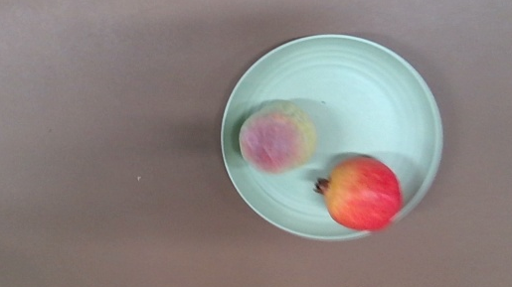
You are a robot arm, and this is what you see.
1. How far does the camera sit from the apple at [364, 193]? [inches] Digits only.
14.5
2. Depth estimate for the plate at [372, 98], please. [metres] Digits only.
0.397
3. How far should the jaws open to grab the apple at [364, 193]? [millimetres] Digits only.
77
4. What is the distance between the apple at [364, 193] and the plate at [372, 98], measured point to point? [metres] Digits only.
0.101
